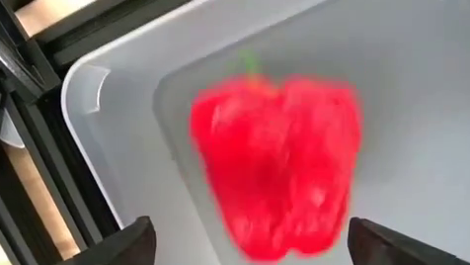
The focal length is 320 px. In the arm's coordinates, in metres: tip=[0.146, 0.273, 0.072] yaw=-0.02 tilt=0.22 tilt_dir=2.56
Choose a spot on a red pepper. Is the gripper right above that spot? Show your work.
Red pepper: pixel (275, 133)
Spot straight below the gripper: (259, 212)
Error right in the image ~ 0.006 m
Error up in the image ~ 0.031 m
Image right, in the arm's axes = (cos(yaw), sin(yaw)) = (cos(-0.02), sin(-0.02)) = (1.000, -0.020)
Image up, in the arm's axes = (-sin(yaw), cos(yaw)) = (0.020, 1.000)
Move = error right * image right + error up * image up = 0.006 * (1.000, -0.020) + 0.031 * (0.020, 1.000) = (0.007, 0.031) m
Goal = tip + move = (0.146, 0.273) + (0.007, 0.031) = (0.153, 0.304) m
Length of the move = sqrt(0.007**2 + 0.031**2) = 0.032 m
Lined up (within 0.02 m)? 0.032 >= 0.02, so no
